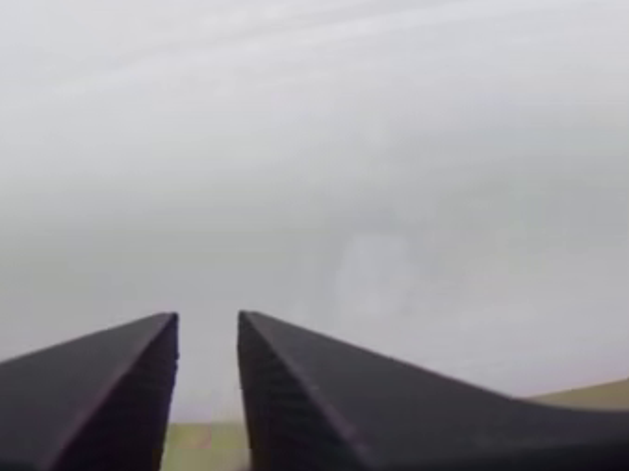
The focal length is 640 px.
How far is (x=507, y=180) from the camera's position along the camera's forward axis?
456mm

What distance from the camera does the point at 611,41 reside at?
0.374 metres

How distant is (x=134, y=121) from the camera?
0.439 metres

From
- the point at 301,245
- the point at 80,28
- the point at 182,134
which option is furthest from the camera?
the point at 301,245

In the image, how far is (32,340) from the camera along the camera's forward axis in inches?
25.28

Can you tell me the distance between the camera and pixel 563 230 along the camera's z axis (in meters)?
0.484

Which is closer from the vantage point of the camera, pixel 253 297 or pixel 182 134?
pixel 182 134

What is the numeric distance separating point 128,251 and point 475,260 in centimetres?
29.1

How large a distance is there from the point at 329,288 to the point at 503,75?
23.5 cm

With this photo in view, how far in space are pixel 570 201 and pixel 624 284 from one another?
0.119 metres

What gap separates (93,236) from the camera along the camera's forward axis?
0.522m

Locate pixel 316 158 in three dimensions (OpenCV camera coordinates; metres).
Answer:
(0.002, -0.054, 0.452)

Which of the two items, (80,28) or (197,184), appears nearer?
(80,28)

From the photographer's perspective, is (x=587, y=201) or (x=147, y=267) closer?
(x=587, y=201)

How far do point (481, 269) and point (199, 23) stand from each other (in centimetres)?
29.7

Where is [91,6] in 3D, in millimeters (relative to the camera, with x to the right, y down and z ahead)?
(-143, -149, 378)

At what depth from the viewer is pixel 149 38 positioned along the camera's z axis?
15.47 inches

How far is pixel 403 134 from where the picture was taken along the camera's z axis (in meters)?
0.434

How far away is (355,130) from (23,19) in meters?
0.243

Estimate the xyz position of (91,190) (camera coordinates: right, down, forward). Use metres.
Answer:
(-0.177, -0.035, 0.487)

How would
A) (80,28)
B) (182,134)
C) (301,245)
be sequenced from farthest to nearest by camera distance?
(301,245) > (182,134) > (80,28)

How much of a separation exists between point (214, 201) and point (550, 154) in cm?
25.5

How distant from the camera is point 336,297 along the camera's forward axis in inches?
21.62
